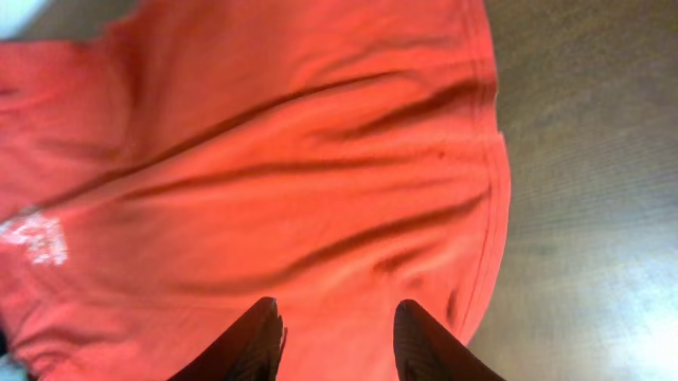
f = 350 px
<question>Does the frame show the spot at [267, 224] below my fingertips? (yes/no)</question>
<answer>no</answer>
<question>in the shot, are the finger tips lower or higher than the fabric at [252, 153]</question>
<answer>lower</answer>
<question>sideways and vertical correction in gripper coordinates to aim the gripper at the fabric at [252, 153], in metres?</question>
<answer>0.077 m left; 0.029 m down</answer>
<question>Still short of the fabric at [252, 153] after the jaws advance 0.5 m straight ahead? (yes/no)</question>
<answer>no</answer>
